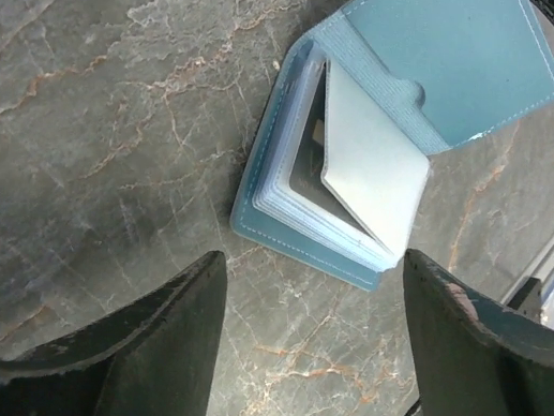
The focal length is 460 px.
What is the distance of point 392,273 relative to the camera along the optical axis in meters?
0.259

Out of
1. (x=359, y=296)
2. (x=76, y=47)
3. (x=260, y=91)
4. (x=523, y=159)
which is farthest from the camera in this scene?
(x=523, y=159)

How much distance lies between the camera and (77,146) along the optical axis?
13.5 centimetres

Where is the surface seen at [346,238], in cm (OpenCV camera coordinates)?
(2.9, 1.3, 18.9)

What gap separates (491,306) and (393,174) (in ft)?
0.376

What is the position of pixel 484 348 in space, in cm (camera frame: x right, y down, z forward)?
(3.4, 2.3, 7.3)

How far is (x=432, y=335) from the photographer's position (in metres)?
0.106

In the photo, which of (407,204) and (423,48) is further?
(407,204)

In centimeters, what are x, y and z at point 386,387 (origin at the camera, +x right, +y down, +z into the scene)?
(6.5, 10.6, 27.0)

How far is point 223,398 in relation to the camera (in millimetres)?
184

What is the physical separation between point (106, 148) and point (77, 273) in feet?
0.122

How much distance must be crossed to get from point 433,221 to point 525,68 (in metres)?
0.119

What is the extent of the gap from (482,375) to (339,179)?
11.0 centimetres

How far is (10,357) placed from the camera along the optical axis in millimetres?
130

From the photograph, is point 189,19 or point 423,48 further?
point 423,48

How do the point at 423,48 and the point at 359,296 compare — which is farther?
the point at 359,296

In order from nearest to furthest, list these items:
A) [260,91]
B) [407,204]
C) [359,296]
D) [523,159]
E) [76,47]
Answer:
1. [76,47]
2. [260,91]
3. [407,204]
4. [359,296]
5. [523,159]

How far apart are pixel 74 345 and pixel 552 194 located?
0.501 m

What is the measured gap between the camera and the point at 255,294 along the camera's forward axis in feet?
0.618

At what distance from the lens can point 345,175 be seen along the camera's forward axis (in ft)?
0.588

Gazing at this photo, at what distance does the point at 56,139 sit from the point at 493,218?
32.3 cm

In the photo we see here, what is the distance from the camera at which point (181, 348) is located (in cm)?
9.9

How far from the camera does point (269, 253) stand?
0.627 ft
